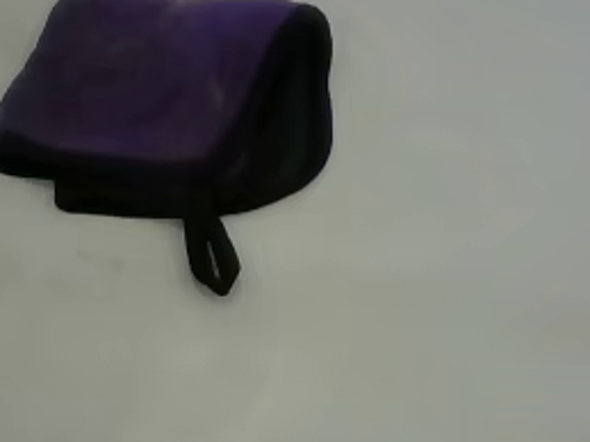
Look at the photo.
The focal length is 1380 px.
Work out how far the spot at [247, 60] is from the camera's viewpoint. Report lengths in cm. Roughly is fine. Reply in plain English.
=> The spot at [247, 60] has a depth from the camera of 58 cm.
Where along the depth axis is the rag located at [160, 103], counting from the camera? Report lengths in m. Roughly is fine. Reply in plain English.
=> The range from the camera to the rag located at [160, 103] is 0.58 m.
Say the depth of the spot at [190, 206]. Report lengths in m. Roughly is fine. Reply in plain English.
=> The spot at [190, 206] sits 0.56 m from the camera.
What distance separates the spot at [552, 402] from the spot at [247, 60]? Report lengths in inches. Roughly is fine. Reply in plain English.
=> Measured point to point, the spot at [552, 402] and the spot at [247, 60] are 7 in apart.
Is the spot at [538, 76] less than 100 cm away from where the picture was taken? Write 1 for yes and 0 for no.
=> 1
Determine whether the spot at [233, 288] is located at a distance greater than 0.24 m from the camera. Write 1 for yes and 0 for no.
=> 1
